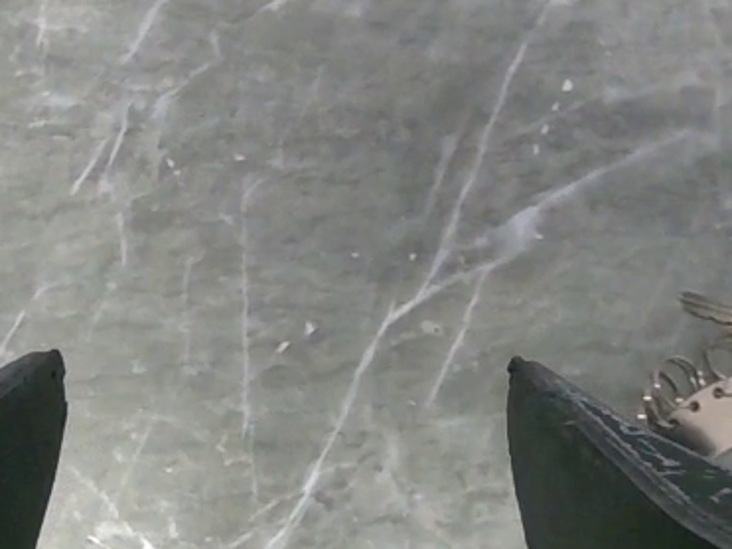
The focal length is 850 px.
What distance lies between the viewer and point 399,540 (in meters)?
0.34

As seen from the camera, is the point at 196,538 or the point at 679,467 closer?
the point at 679,467

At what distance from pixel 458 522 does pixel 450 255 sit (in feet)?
0.35

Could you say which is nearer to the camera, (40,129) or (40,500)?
(40,500)

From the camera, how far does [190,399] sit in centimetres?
32.7

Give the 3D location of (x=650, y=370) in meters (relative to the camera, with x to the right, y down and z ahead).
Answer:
(0.115, 0.039, 0.354)

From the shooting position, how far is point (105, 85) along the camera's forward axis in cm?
32.8

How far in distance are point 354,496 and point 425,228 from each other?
110 millimetres

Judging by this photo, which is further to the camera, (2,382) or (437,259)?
(437,259)

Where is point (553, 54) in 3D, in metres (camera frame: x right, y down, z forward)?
(0.076, -0.090, 0.353)

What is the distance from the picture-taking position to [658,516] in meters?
0.09

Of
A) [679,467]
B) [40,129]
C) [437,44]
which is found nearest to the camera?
[679,467]

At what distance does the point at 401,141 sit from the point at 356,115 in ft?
0.07

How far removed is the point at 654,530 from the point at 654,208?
29.0 cm

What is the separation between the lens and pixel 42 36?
1.066 feet

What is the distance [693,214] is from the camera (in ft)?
1.18

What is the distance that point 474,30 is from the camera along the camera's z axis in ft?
1.15

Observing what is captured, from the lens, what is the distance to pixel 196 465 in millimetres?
327

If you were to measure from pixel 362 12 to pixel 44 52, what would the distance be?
0.414 ft

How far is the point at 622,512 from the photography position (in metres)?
0.10

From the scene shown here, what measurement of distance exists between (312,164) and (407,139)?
1.56 inches

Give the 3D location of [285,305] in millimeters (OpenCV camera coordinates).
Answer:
(-32, 12, 334)

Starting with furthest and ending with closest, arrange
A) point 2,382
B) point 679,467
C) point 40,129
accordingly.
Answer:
point 40,129, point 2,382, point 679,467
